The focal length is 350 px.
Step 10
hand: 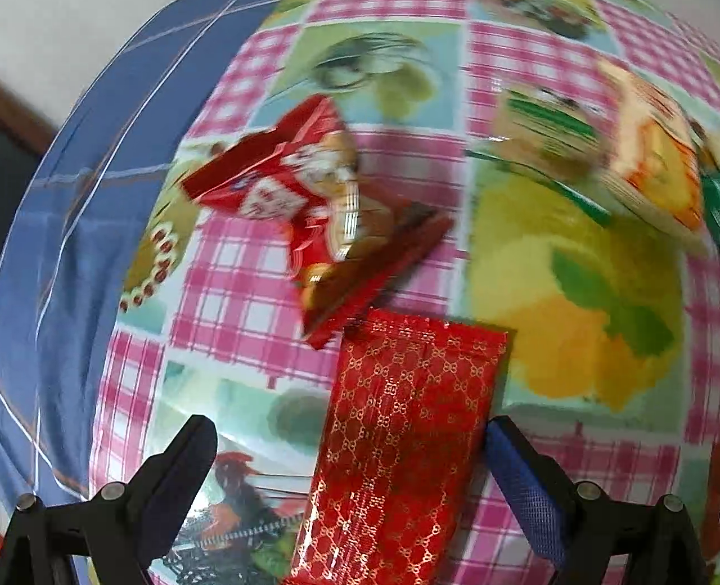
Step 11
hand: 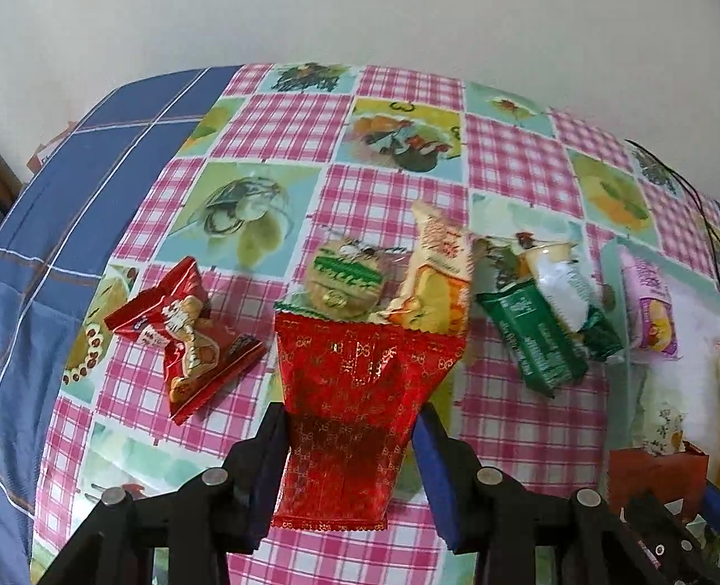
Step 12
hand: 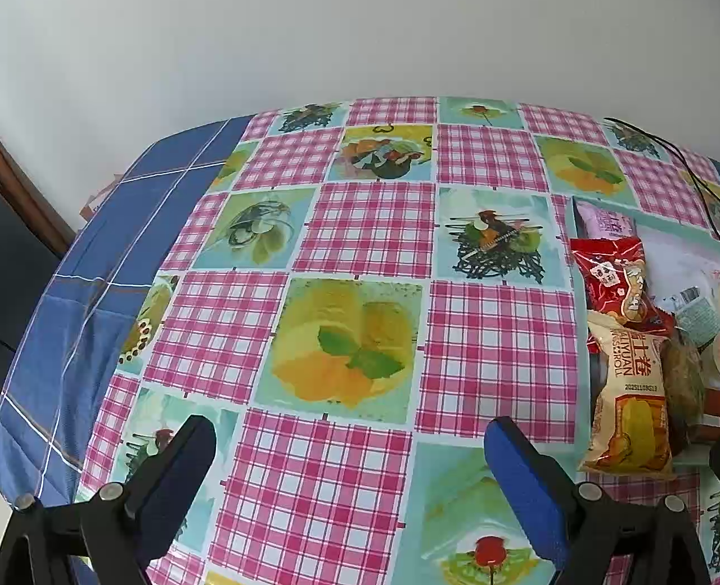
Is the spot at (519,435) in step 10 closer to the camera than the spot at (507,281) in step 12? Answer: yes
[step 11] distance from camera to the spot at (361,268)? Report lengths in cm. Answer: 21.5
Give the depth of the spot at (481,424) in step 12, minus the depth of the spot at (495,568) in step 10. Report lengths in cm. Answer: 11.1
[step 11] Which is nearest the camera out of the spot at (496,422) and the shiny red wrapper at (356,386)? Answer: shiny red wrapper at (356,386)
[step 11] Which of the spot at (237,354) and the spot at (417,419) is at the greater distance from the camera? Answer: spot at (237,354)
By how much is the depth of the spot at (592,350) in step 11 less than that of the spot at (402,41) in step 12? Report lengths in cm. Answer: 21.4
